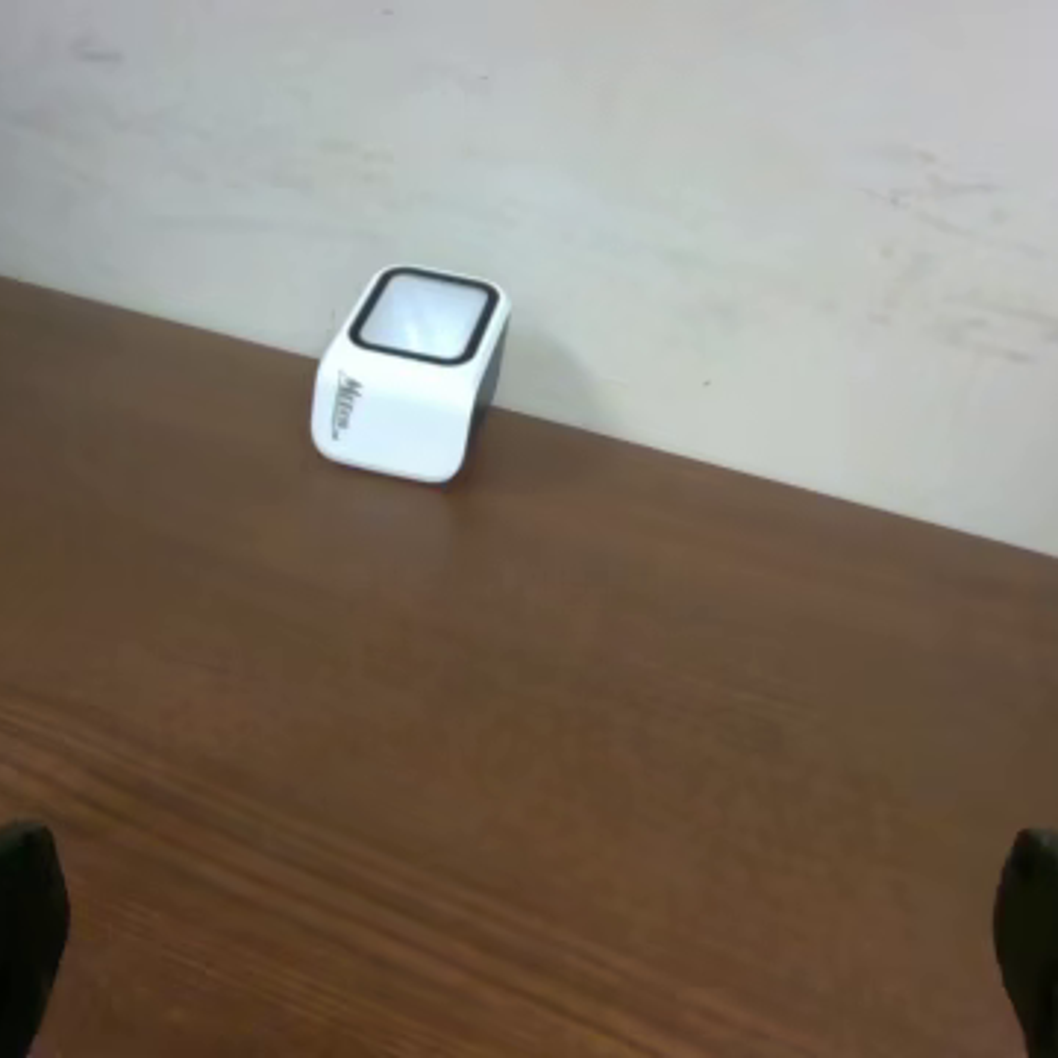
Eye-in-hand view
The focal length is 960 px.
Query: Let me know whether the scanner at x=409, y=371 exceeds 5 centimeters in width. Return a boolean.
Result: True
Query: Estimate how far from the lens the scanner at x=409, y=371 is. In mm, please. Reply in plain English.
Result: The scanner at x=409, y=371 appears at a camera distance of 526 millimeters.
